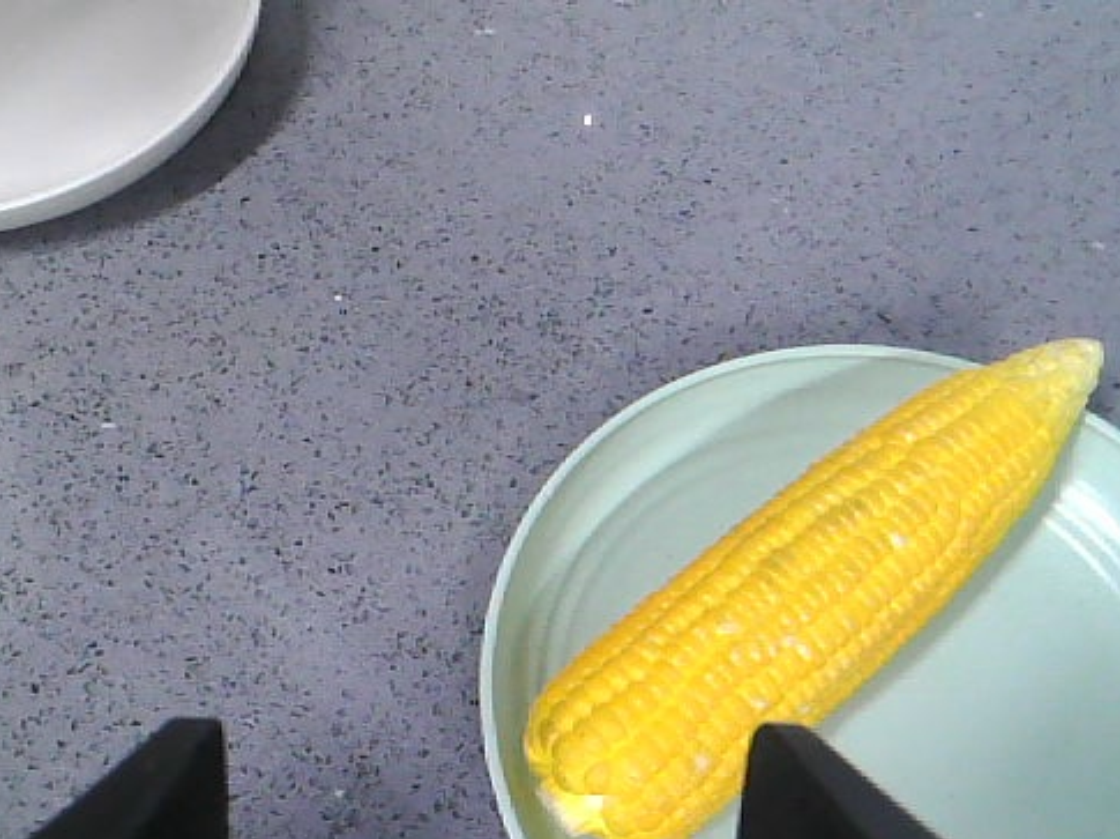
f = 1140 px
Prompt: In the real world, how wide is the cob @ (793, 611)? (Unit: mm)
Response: 46 mm

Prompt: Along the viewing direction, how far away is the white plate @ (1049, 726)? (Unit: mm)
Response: 289 mm

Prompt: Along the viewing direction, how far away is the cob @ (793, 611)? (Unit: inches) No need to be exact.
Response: 10 in

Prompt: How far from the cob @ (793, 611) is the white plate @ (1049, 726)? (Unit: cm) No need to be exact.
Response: 8 cm

